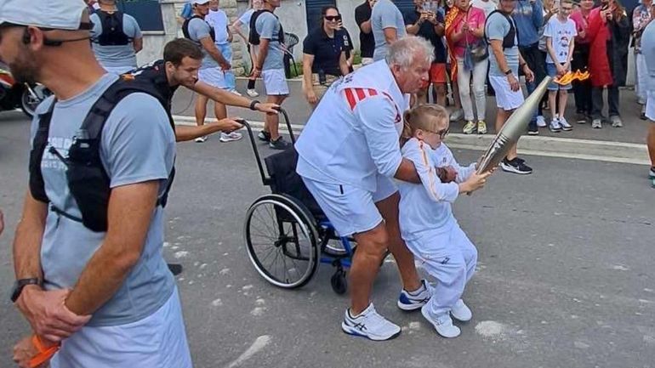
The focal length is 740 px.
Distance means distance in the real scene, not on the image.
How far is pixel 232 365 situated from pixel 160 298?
1.88 meters

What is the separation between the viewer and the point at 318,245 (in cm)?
438

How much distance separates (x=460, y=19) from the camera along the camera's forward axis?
835cm

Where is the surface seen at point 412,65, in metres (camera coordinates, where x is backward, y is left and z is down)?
(-3.71, -0.43, -0.60)

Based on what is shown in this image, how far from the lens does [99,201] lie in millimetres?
1875

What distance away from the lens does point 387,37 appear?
28.0 ft

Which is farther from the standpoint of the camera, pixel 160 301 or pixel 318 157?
pixel 318 157

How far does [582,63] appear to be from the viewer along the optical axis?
8.95 metres

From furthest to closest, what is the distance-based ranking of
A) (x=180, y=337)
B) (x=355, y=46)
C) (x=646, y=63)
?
(x=355, y=46), (x=646, y=63), (x=180, y=337)

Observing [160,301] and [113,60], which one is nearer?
[160,301]

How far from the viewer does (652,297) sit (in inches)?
171

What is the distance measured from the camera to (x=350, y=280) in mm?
4055

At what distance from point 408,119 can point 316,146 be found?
0.52m

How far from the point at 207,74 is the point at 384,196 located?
5284 mm

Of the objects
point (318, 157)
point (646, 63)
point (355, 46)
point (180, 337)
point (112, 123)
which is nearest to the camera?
point (112, 123)

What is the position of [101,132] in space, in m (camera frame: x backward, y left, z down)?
(-1.82, 0.56, -0.13)

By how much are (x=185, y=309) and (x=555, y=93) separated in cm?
566

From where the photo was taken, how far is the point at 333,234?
4.54 meters

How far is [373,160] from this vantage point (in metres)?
3.76

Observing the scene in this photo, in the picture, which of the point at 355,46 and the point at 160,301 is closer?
the point at 160,301

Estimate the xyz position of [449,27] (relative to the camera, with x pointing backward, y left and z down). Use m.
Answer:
(-8.51, -1.40, -1.80)

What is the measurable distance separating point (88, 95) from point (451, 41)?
23.3 feet

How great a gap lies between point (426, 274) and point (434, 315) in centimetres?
85
